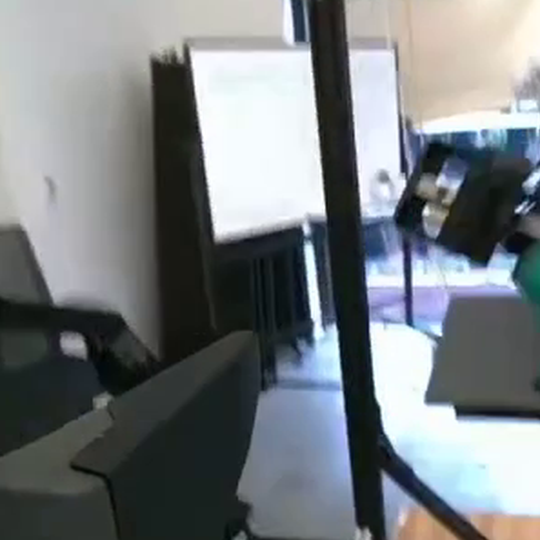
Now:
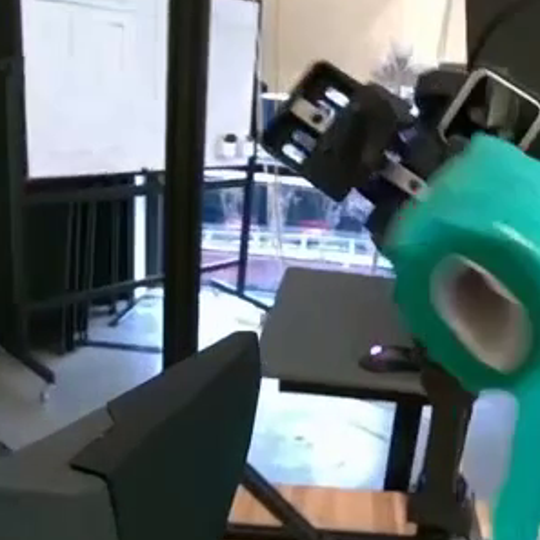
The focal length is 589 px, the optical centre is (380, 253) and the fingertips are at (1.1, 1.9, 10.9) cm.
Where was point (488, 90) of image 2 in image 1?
out of view
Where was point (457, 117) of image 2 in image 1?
out of view
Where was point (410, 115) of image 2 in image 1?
[532, 163]
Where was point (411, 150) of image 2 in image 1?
out of view
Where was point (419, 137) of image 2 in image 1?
out of view
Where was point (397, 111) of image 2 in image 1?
[518, 167]
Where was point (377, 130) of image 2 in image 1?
[508, 192]
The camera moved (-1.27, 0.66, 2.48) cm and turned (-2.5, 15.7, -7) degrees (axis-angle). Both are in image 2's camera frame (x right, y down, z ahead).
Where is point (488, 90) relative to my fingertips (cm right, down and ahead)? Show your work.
In image 1: out of view, so can't triangulate
Estimated depth ~ 30.7 cm
Right of the camera = (x - centre x) * depth / focal length = (488 - 380) * 30.7 / 589 = 5.6 cm
Down from the camera = (y - centre y) * depth / focal length = (90 - 253) * 30.7 / 589 = -8.5 cm
Offset = (right, down, depth) - fingertips = (5.6, -8.5, 30.7) - (1.1, 1.9, 10.9) = (4.5, -10.4, 19.8) cm
Is that point where the fingertips would close? no
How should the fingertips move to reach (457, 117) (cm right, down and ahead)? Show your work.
In image 1: out of view, so can't triangulate
Estimated depth ~ 30.9 cm
Right of the camera = (x - centre x) * depth / focal length = (457 - 380) * 30.9 / 589 = 4.0 cm
Down from the camera = (y - centre y) * depth / focal length = (117 - 253) * 30.9 / 589 = -7.1 cm
Offset = (right, down, depth) - fingertips = (4.0, -7.1, 30.9) - (1.1, 1.9, 10.9) = (2.9, -9.0, 20.0) cm
Is that point where the fingertips would close? no
